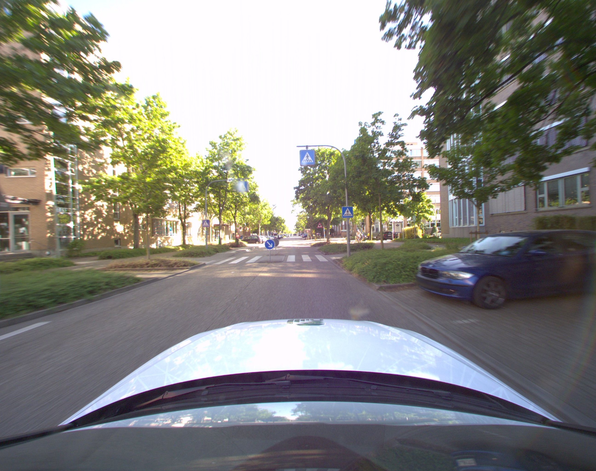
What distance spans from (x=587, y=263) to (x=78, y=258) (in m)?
25.4

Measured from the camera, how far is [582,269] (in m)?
4.39

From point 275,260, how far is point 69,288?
28.2 feet

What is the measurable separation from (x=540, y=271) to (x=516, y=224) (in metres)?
19.3

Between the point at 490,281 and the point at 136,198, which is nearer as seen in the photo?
the point at 490,281

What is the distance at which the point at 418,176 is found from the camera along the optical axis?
11.4m

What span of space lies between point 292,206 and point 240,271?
47.9 meters

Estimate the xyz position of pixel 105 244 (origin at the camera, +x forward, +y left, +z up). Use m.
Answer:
(20.22, 17.86, -0.92)

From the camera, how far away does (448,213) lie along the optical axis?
2641 cm

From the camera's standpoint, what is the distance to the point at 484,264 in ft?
14.1

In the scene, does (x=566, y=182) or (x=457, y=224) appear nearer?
(x=566, y=182)

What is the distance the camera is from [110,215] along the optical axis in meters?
21.0

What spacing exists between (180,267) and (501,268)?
12.1m

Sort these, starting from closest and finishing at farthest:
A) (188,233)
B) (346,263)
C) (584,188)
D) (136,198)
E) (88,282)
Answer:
(88,282) < (346,263) < (136,198) < (584,188) < (188,233)

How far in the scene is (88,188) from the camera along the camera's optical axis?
1612 centimetres

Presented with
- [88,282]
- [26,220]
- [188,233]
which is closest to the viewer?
[88,282]

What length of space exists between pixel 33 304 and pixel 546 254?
11174 millimetres

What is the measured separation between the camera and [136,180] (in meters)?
10.8

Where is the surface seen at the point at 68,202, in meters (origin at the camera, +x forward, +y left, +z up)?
(17.34, 18.16, 2.48)

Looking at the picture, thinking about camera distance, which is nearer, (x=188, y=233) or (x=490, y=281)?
(x=490, y=281)

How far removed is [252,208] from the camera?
4843 centimetres

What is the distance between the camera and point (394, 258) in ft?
23.4

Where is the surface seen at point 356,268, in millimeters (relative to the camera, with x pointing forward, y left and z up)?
(8185, -1989, -1259)
